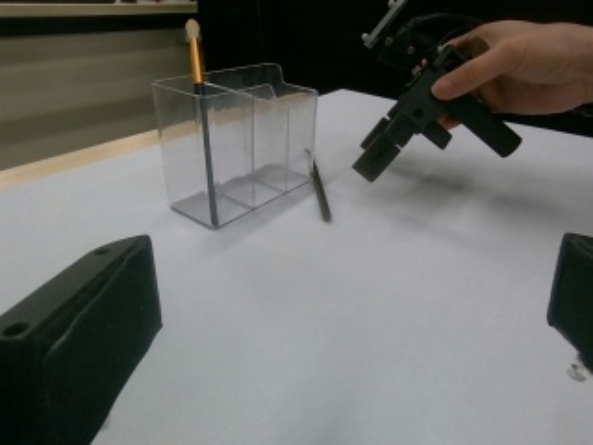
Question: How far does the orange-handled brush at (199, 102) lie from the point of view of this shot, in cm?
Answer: About 25.8 centimetres

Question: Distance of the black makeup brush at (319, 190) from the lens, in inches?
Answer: About 14.3 inches

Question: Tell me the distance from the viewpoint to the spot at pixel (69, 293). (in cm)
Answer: About 6.6 centimetres

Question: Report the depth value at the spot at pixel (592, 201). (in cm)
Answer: About 37.8 centimetres

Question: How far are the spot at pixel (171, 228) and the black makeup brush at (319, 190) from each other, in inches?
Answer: About 5.3 inches

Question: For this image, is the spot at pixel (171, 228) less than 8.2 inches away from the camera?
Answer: No

